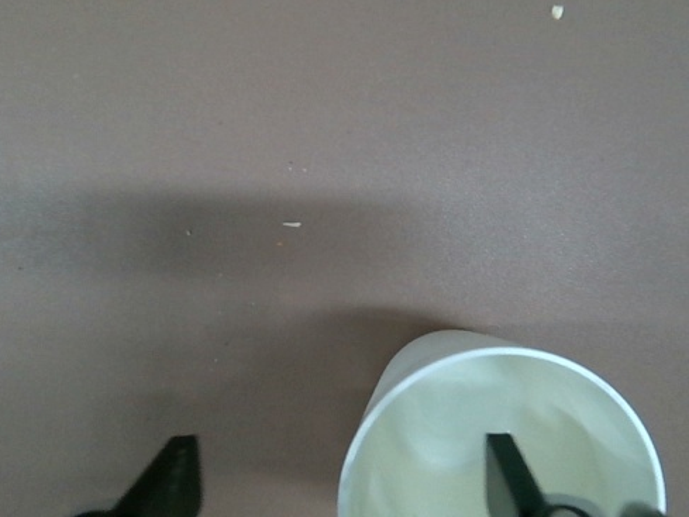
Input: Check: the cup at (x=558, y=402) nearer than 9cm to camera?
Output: no
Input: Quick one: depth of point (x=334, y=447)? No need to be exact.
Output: roughly 21cm
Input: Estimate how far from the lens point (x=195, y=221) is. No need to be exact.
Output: roughly 21cm
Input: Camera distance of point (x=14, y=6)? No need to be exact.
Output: roughly 21cm
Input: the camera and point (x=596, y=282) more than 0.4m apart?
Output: no
